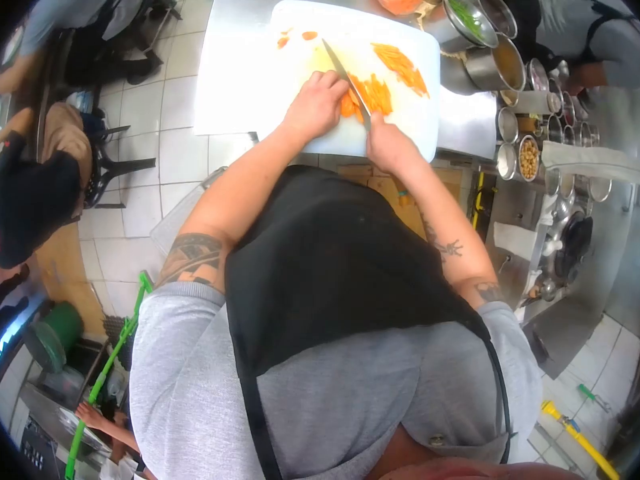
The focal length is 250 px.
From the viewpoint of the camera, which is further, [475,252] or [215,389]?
[475,252]

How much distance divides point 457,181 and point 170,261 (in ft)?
5.508

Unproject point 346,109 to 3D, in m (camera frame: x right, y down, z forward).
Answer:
(0.050, -0.255, 0.430)

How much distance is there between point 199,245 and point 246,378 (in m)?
0.155

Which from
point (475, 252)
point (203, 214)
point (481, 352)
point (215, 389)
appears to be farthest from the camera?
point (475, 252)

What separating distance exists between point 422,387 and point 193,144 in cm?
136.3

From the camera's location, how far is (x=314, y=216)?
0.280m

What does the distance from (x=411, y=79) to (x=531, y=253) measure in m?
1.081

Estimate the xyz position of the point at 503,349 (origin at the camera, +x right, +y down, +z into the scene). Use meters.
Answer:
(0.188, 0.115, 0.183)

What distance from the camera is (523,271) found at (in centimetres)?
108.4

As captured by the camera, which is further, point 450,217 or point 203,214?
point 450,217

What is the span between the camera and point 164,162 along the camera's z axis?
1.088 metres

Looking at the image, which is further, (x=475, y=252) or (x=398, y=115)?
(x=398, y=115)

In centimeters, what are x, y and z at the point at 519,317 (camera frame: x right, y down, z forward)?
(109.7, 43.4, 97.4)

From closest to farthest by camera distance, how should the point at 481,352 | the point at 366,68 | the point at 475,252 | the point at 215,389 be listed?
the point at 215,389, the point at 481,352, the point at 475,252, the point at 366,68

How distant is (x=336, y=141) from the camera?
1.509 feet

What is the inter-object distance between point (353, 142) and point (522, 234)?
1148 millimetres

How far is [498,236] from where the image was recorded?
113.4 centimetres

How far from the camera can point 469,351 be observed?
0.563 ft

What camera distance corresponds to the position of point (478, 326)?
0.192 m

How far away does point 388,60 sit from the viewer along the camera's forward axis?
39.7cm

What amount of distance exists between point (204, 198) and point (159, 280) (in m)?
0.115

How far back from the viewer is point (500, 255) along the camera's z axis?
1.131m
